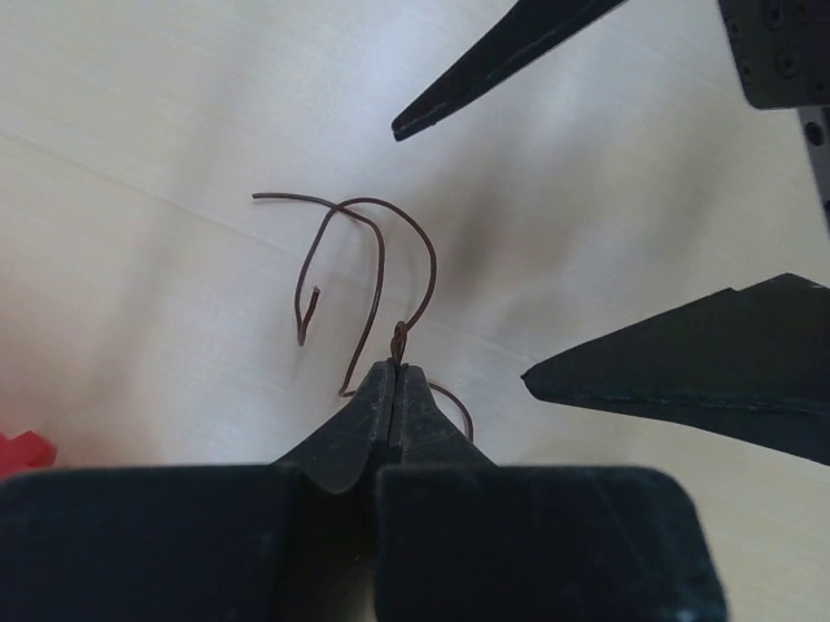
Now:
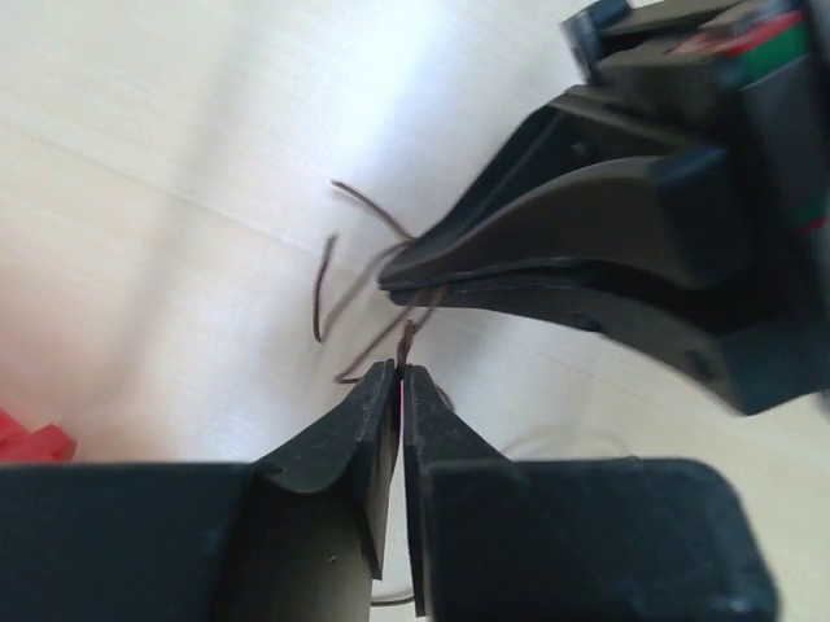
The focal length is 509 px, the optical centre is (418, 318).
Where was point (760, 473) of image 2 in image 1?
on the gripper
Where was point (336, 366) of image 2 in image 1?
[323, 370]
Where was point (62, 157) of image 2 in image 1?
[41, 157]
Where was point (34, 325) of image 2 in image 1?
[13, 330]
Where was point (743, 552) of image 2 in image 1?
on the gripper
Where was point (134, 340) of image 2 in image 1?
[116, 344]
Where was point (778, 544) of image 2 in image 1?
on the gripper
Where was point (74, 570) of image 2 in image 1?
on the gripper
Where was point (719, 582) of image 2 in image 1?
on the gripper
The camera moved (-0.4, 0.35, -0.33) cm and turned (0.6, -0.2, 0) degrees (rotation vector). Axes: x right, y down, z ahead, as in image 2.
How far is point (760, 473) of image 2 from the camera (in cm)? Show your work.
Same point in image 1: it moves with the camera, so can't triangulate
Depth by eye: about 3.3 cm
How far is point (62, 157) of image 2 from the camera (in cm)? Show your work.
Same point in image 1: (41, 157)
Lens distortion: small
Corrected for the turn = (41, 157) rotated by (-0.6, 0.2, 0) degrees = (45, 163)
Disparity in x = 45 - 62 = -17 px
Pixels from centre = 45 - 418 = -373 px
Depth = (focal length * move right - pixels from centre * move ahead) / disparity = (509 * (-0.4) - (-373) * (-0.33)) / (-17) = (-203.6 - 123.09) / (-17) = -326.69 / (-17) = 19.2 cm
